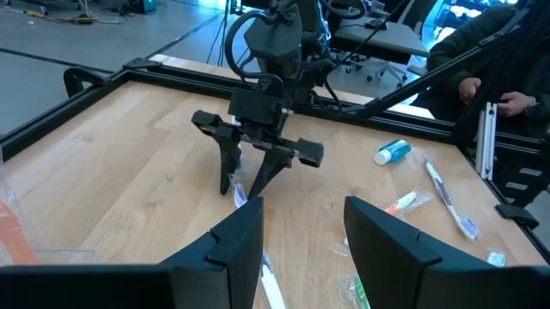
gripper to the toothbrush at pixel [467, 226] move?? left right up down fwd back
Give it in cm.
25.1 cm right / 16.4 cm down / 23.0 cm forward.
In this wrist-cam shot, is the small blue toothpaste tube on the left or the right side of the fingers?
Right.
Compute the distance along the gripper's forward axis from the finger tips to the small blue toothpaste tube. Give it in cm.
37.9 cm.
